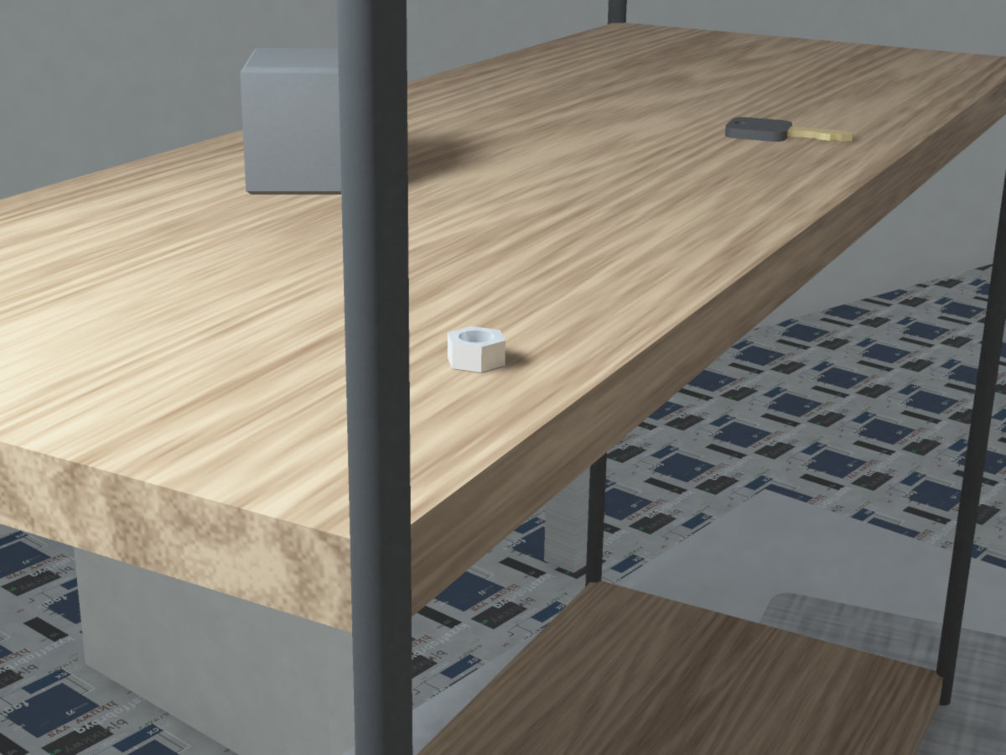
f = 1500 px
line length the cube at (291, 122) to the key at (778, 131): 154mm
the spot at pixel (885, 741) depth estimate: 651mm
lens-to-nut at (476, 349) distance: 265mm
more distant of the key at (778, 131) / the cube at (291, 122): The key
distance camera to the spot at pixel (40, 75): 2601mm
